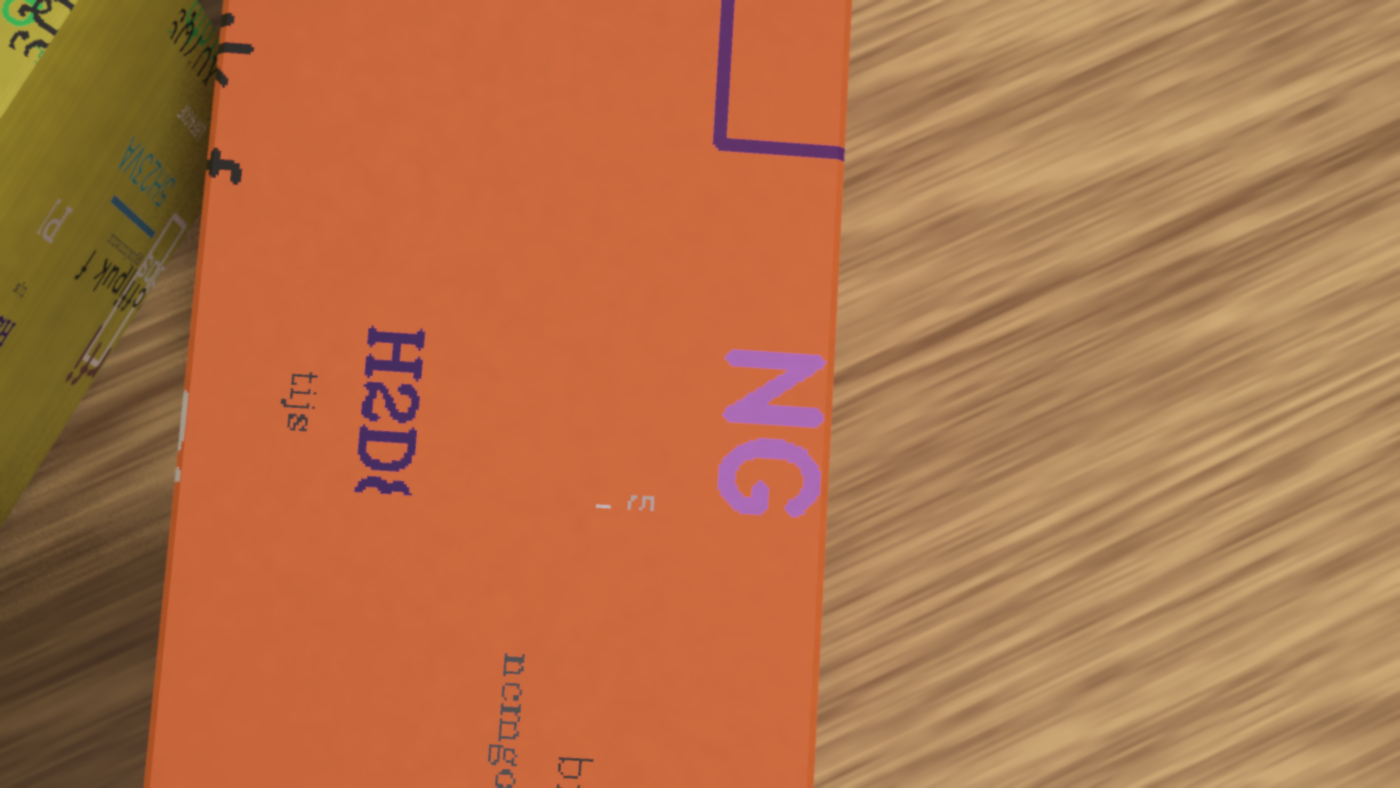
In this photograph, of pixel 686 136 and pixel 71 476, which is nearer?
pixel 686 136

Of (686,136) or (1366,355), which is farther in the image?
(1366,355)

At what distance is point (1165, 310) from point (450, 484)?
0.428ft

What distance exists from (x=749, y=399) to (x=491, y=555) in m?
0.03

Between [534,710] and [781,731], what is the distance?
0.99 inches

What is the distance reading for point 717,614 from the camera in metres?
0.18

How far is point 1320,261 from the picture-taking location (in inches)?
10.69

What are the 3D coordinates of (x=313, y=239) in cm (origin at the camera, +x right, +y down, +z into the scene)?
(-4.0, -1.6, 18.6)

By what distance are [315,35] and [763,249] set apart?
0.05m

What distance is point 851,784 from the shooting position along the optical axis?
0.26 m

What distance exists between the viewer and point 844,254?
0.879 ft

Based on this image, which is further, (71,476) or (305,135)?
(71,476)

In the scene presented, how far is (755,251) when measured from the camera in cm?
18.8

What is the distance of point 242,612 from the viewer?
0.18 m

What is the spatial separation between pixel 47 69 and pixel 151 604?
9.0cm

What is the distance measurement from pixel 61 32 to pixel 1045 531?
15.1 cm

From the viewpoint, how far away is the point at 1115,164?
27.2 cm

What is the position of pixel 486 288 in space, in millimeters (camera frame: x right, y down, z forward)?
(-22, -11, 186)

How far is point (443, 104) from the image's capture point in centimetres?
18.9

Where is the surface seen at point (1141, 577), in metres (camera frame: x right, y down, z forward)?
(0.065, 0.027, 0.263)

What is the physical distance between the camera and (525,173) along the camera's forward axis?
7.41 inches
